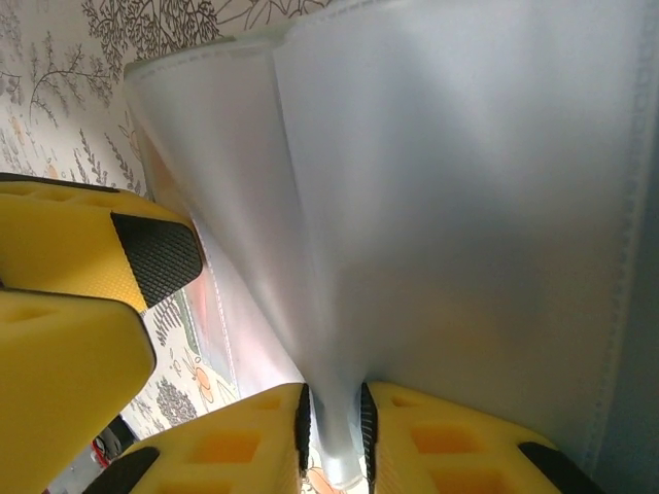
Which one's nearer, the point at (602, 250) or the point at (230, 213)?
The point at (602, 250).
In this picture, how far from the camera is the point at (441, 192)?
2.5 in.
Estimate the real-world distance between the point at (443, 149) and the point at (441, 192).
0.3 in.
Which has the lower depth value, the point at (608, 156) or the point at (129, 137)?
The point at (608, 156).
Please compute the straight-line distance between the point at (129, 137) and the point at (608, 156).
5.9 in.
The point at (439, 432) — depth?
2.8 in.
